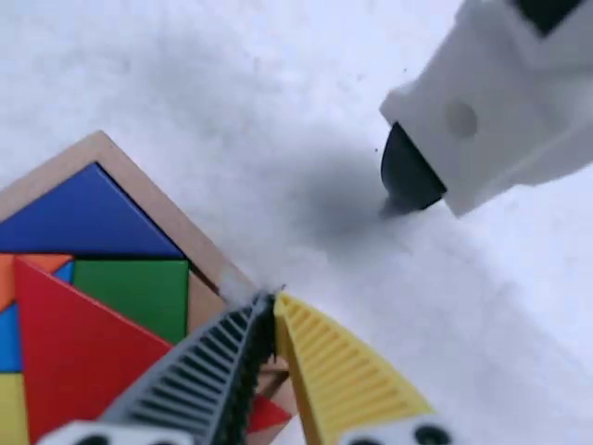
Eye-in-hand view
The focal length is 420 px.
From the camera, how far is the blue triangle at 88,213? Maybe 14.2 centimeters.
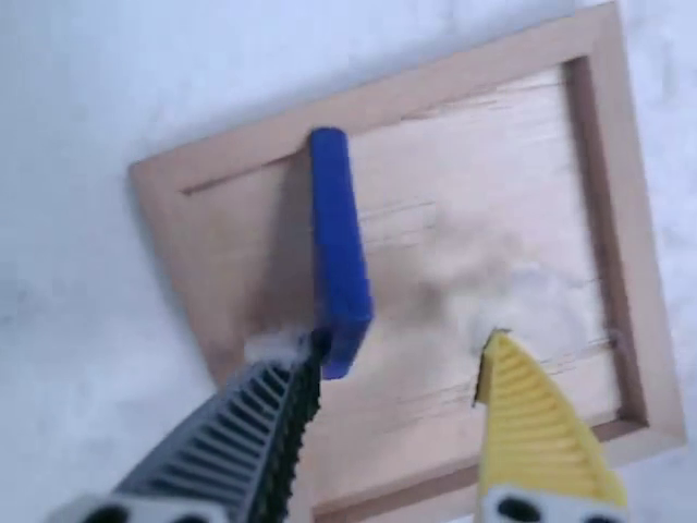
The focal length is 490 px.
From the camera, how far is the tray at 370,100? Maybe 12.1 centimeters.
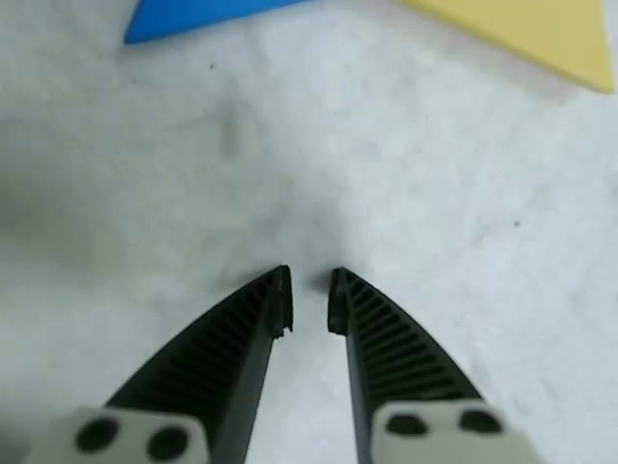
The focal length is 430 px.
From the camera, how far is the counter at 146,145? Maybe 10.9 centimeters.
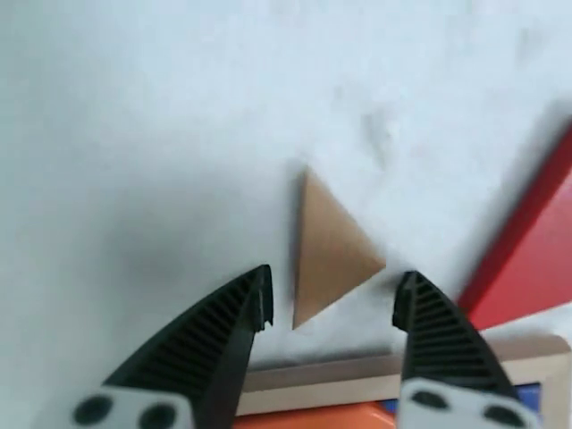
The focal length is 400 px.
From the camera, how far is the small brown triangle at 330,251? Maybe 11.9 centimeters.
